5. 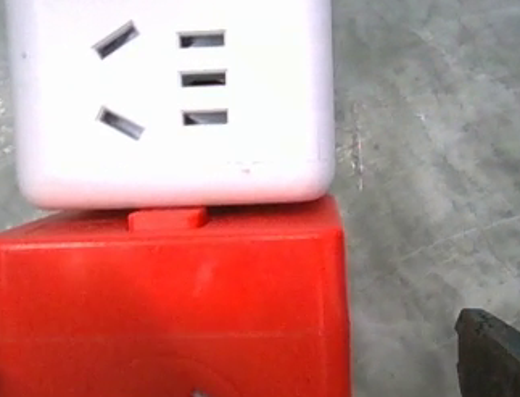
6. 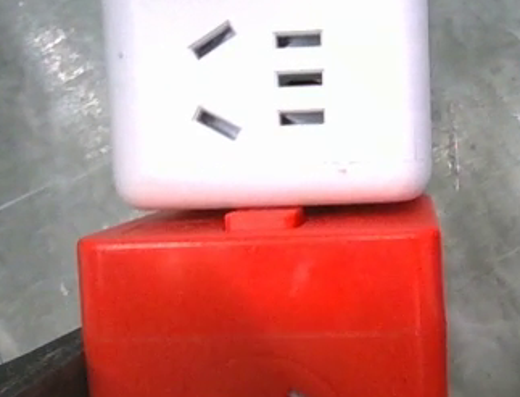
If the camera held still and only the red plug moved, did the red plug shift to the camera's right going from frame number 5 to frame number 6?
yes

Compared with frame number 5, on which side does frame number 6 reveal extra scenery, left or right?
left

